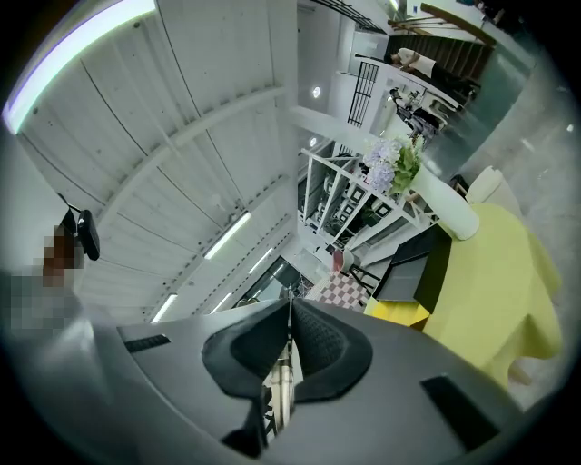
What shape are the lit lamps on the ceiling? Long, straight strips
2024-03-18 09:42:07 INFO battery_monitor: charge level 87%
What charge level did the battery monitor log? The battery monitor logged a charge level of 87%.
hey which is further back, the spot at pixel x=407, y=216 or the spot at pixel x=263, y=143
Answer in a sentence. The spot at pixel x=263, y=143 is farther.
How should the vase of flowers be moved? Gently, keeping it upright
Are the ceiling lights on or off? The ceiling lights are on.
